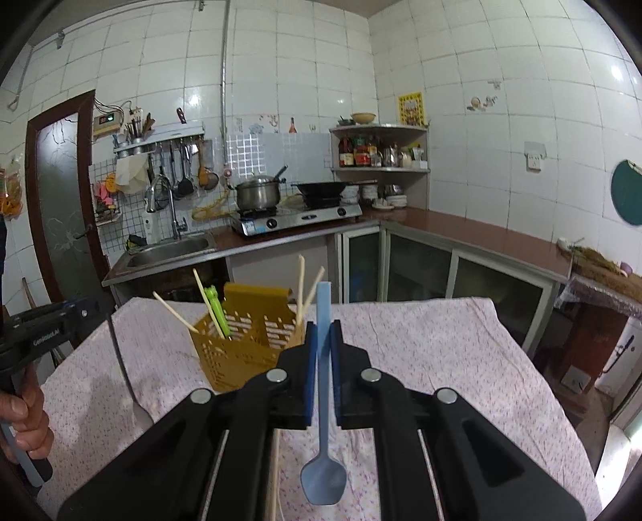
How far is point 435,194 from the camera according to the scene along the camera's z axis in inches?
66.09

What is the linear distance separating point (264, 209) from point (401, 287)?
0.959 m

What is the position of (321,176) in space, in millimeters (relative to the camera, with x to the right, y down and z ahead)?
(-4, -679, 1840)

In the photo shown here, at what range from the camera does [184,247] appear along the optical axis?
3.904 feet

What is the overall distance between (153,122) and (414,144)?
1.838 m

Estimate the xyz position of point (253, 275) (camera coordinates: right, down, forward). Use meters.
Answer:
(-0.342, 0.063, 1.204)

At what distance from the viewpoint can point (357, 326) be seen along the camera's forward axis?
518 millimetres

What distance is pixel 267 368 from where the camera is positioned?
0.955ft

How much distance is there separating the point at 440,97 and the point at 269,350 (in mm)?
1943

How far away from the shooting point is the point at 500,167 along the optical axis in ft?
3.839

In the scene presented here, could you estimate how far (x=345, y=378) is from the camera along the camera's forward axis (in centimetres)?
7.7

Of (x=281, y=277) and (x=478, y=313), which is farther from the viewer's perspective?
(x=281, y=277)

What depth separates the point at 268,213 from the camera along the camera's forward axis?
1285 millimetres

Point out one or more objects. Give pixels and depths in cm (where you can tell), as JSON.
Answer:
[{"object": "gas stove", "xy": [297, 219], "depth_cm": 126.7}, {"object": "black wok", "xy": [321, 188], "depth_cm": 141.9}, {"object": "dark-framed door", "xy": [60, 200]}, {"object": "steel pot", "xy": [258, 194], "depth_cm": 123.5}, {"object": "L-shaped brown counter", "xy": [462, 231], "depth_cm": 119.7}, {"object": "floral cloth", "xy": [441, 353], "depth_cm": 41.0}]

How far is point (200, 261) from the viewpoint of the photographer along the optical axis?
3.254ft

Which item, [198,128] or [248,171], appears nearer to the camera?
[198,128]

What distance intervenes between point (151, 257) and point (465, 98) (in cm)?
216.3
